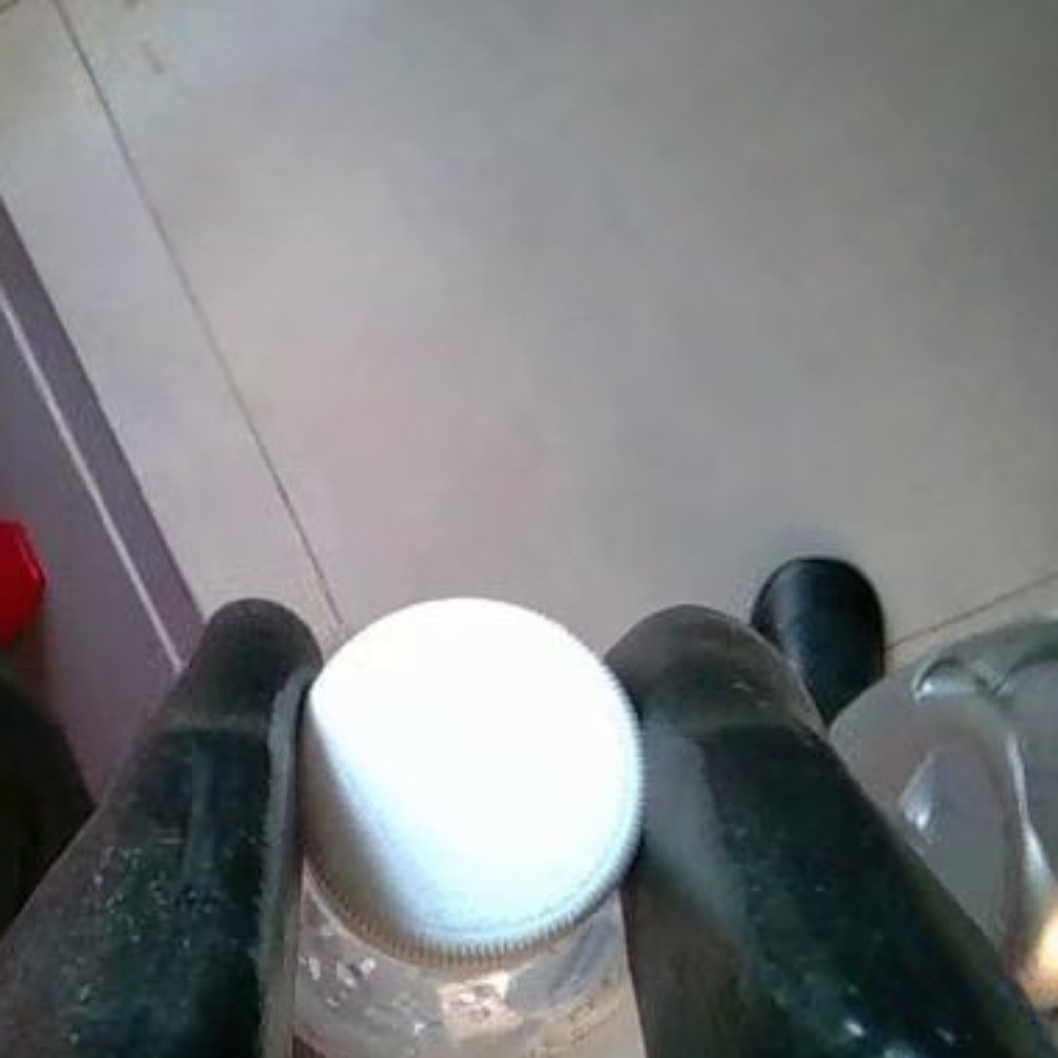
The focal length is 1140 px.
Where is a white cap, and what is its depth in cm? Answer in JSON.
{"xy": [471, 750], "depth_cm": 8.3}
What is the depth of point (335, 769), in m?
0.08
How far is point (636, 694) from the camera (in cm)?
8.7
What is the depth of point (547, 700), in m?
0.08
